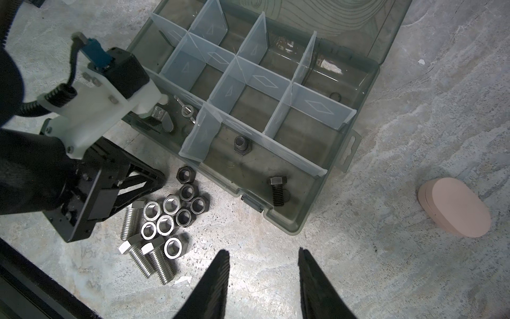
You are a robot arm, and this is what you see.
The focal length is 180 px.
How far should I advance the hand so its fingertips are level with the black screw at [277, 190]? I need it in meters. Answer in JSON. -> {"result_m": 0.110}
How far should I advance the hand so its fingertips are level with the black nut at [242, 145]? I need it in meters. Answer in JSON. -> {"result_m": 0.136}
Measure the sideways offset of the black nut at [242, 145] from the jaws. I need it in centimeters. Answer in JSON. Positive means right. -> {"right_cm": -2.0}
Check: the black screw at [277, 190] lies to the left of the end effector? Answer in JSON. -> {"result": false}
